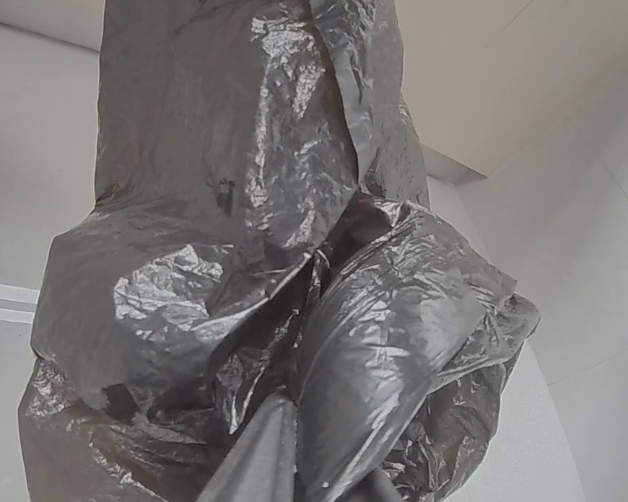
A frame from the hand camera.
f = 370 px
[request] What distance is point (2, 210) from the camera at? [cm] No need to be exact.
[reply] 33
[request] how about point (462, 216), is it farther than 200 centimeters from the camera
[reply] No.
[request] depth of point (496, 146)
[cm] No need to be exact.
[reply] 92
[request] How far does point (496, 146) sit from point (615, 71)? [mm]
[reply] 382
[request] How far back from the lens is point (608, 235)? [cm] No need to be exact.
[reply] 77
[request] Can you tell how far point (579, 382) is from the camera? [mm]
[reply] 790
